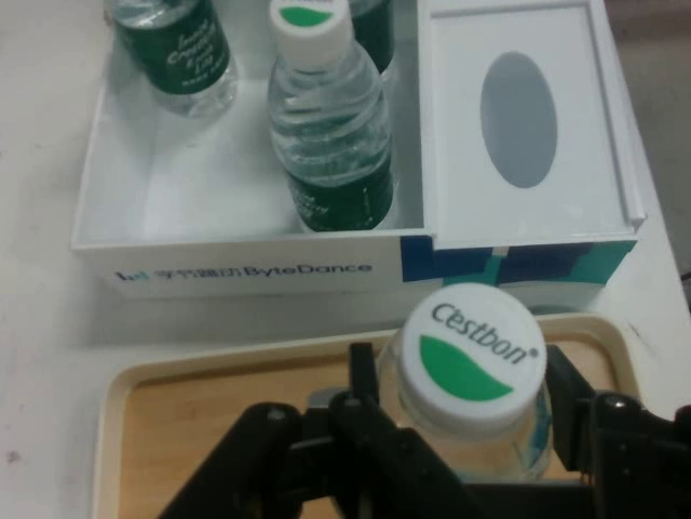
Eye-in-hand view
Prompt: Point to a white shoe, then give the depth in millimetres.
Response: White shoe not found

Prompt: Now determine: pixel x=512, y=231 or pixel x=93, y=52, which is farther from the camera?
Response: Pixel x=93, y=52

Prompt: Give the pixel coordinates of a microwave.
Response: Not in frame

Prompt: Point to any cap.
Response: x=470, y=350

